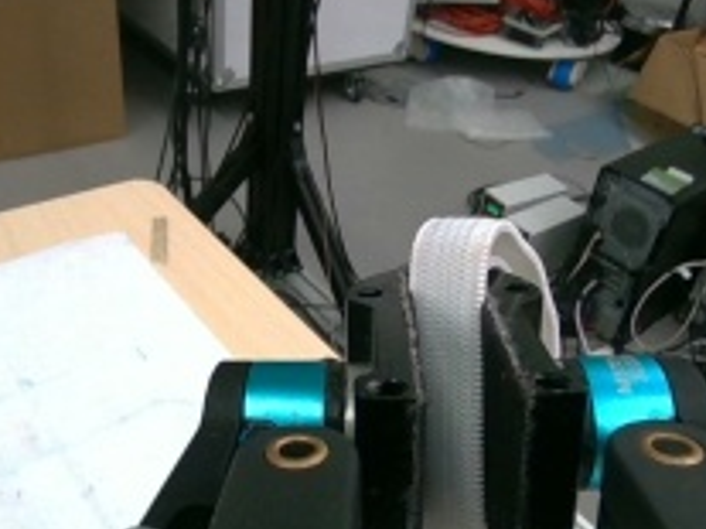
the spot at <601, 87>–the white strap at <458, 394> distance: 3.05 m
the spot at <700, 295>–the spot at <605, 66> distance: 1.78 m
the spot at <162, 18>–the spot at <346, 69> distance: 0.68 m
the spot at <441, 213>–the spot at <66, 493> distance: 1.69 m
